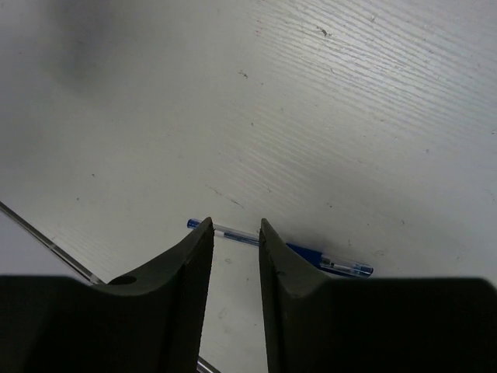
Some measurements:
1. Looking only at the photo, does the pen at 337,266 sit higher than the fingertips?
no
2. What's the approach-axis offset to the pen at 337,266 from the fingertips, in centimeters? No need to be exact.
2 centimeters
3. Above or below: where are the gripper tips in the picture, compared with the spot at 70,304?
above
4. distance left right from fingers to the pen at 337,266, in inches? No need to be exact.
right: 3 inches
